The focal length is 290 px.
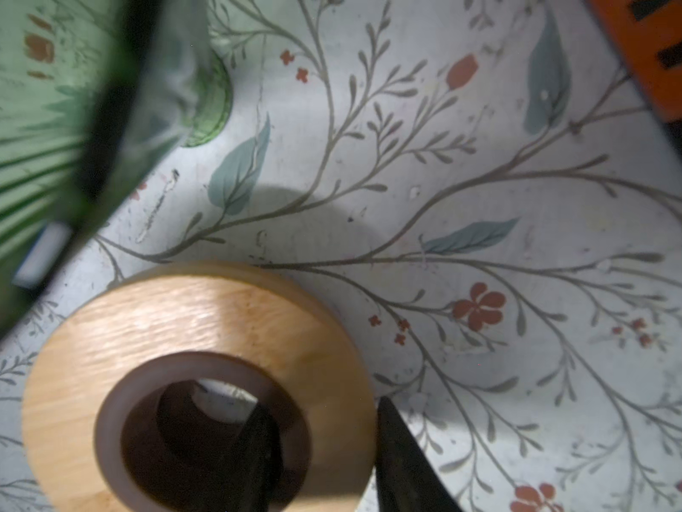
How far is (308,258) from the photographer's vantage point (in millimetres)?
98

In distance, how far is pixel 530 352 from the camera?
101mm

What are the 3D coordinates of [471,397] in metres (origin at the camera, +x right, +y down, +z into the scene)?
(0.046, 0.047, 0.105)

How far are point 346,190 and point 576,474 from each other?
12.5 cm

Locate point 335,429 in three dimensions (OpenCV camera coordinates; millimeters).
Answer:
(-2, 45, 80)

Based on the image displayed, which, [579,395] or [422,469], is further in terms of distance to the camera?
[579,395]

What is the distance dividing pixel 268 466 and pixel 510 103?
118mm

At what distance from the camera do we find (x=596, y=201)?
0.297ft

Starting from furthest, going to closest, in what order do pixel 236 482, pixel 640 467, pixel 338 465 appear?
1. pixel 640 467
2. pixel 338 465
3. pixel 236 482

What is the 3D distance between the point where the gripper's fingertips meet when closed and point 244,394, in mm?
33

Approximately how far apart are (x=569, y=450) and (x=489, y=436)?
2.7cm

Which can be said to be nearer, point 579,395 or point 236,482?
point 236,482

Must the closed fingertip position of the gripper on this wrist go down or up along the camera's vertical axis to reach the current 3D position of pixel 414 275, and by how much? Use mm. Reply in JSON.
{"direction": "up", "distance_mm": 42}

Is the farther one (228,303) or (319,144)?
(319,144)

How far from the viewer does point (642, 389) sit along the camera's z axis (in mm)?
101

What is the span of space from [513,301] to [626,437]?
0.060 metres

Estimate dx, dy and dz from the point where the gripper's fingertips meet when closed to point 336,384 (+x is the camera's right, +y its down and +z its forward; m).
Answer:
(0.005, -0.017, -0.018)

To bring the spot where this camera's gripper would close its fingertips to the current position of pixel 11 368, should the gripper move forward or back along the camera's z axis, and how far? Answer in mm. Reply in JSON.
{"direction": "forward", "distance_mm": 18}

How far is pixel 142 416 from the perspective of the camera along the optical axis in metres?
0.083

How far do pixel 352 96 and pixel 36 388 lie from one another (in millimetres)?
116

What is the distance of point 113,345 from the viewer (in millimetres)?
71

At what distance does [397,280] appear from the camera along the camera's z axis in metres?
0.098

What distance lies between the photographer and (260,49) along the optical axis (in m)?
0.086

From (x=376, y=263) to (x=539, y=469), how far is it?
0.092 m

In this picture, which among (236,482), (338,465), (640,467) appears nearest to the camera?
(236,482)

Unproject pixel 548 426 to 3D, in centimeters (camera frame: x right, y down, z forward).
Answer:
(7.2, 5.6, 10.5)

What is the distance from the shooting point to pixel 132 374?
0.240ft
